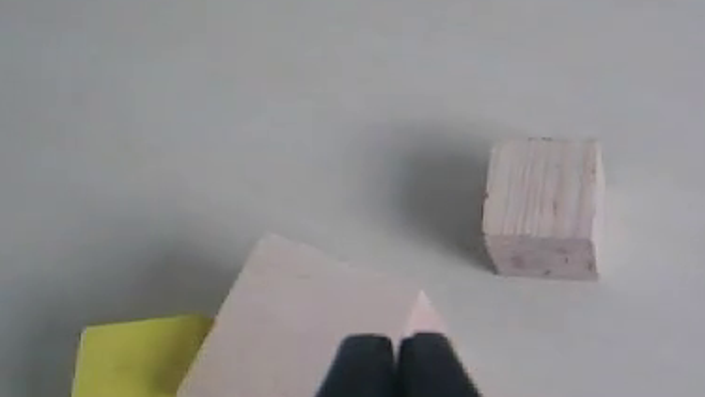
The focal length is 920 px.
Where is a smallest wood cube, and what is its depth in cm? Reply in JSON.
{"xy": [544, 196], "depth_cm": 41.9}
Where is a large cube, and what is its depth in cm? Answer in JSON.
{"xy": [284, 318], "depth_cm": 38.8}
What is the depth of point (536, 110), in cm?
49.9
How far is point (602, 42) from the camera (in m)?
0.509
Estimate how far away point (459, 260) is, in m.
0.468
